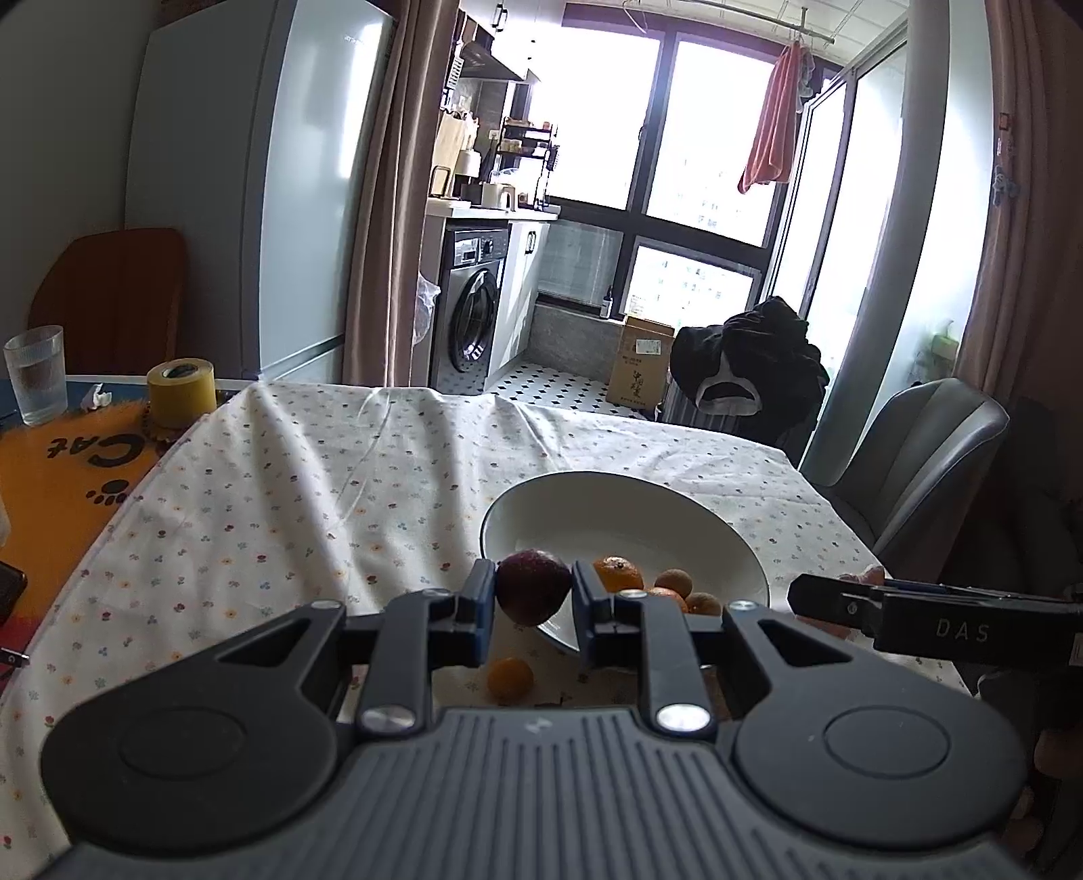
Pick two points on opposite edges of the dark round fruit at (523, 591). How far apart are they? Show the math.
Actual span ≈ 2.1 cm
Edge pixels: (504, 611), (557, 558)
Span in the image = √((557 - 504)² + (611 - 558)²) = 75 px
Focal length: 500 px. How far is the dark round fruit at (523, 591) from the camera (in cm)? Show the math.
Distance from the camera = focal length · actual span / span in the image = 500 · 2.1 / 75 = 14.0 cm
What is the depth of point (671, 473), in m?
0.526
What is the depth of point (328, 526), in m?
0.337
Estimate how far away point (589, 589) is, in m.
0.116
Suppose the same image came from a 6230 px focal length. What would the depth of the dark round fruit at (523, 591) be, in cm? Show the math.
Distance from the camera = focal length · actual span / span in the image = 6230 · 2.1 / 75 = 174.4 cm
